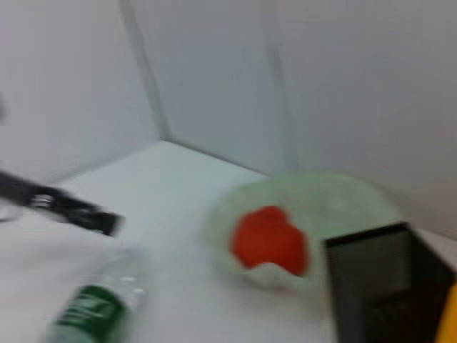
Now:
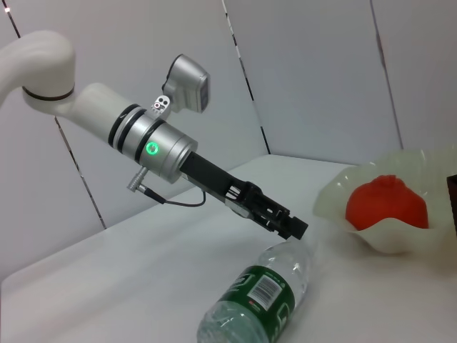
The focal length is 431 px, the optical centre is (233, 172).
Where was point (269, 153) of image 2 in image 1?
[167, 139]
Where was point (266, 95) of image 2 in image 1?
[163, 81]
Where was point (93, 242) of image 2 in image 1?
out of view
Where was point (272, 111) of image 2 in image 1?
[168, 99]
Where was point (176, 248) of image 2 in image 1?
[47, 255]
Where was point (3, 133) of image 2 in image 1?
out of view
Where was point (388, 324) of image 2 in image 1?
out of view
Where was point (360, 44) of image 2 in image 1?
[258, 55]
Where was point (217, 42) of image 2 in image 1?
[110, 16]
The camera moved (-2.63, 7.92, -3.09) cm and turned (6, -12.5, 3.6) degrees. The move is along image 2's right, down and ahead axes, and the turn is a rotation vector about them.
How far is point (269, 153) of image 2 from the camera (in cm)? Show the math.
Same point in image 1: (167, 139)
Lens distortion: small
Corrected for the turn = (167, 139) rotated by (-6, 12.5, -3.6) degrees = (261, 186)
Disparity in y = 186 − 153 = 33 px
Pixels from centre = 186 − 172 = 14 px
Depth = (focal length × move down − pixels from centre × move ahead) ÷ disparity = (431 × 7.92 − 14 × (-3.09)) ÷ 33 = (3413.52 − (-43.26)) ÷ 33 = 3456.78 ÷ 33 = 104.8 cm
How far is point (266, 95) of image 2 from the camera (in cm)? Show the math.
Same point in image 1: (163, 81)
Lens distortion: small
Corrected for the turn = (163, 81) rotated by (-6, 12.5, -3.6) degrees = (254, 130)
Disparity in y = 130 − 95 = 35 px
Pixels from centre = 130 − 172 = -42 px
Depth = (focal length × move down − pixels from centre × move ahead) ÷ disparity = (431 × 7.92 − (-42) × (-3.09)) ÷ 35 = (3413.52 − 129.78) ÷ 35 = 3283.74 ÷ 35 = 93.8 cm
